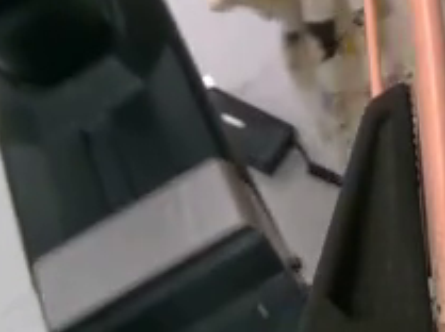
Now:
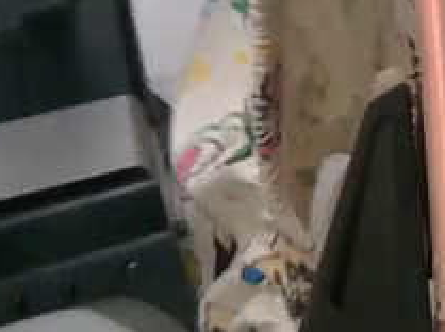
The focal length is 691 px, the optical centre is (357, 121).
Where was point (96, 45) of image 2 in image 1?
[177, 118]
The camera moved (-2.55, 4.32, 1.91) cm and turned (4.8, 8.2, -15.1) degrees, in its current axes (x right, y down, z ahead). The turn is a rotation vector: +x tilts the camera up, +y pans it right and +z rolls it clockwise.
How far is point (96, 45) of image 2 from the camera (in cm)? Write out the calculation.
In image 1: (177, 118)
Lens distortion: small
Corrected for the turn = (177, 118) rotated by (-4.8, -8.2, 15.1) degrees = (67, 114)
Parallax in y = 114 - 45 = 69 px
Pixels from centre = 114 - 121 = -7 px
Depth = (focal length × move down - pixels from centre × move ahead) / parallax = (691 × 4.32 - (-7) × 1.91) / 69 = (2985.12 - (-13.37)) / 69 = 2998.49 / 69 = 43.5 cm
